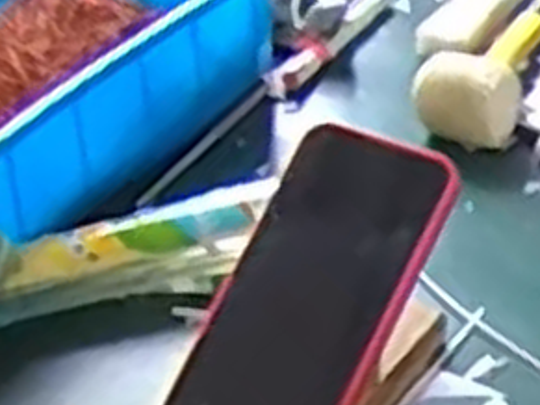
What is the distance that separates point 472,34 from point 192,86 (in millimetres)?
209

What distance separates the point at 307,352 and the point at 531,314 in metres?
0.146

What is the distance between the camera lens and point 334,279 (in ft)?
2.062

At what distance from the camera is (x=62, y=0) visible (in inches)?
34.52

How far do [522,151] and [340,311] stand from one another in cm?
25.9

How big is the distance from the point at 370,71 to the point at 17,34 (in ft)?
0.790

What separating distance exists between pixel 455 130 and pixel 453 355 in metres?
0.195

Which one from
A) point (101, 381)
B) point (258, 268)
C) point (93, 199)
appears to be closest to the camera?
point (258, 268)

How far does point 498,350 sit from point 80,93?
0.839ft

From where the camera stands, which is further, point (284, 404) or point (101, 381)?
point (101, 381)

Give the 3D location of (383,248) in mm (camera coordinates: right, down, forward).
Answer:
(51, 20, 630)

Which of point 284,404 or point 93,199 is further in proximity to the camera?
point 93,199

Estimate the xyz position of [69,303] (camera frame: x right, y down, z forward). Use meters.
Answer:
(-0.102, 0.052, 0.722)

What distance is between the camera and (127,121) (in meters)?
0.809

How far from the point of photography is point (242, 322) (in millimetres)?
622

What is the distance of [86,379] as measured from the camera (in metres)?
0.715

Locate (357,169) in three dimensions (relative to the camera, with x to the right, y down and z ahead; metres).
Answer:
(0.039, -0.014, 0.621)

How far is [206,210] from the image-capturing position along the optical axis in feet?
2.439

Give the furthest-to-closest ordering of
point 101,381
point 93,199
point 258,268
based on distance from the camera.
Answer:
point 93,199 > point 101,381 > point 258,268

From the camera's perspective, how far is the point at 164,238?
0.729 m

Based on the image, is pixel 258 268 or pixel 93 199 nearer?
pixel 258 268

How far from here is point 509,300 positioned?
0.727 metres

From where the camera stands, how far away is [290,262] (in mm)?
623
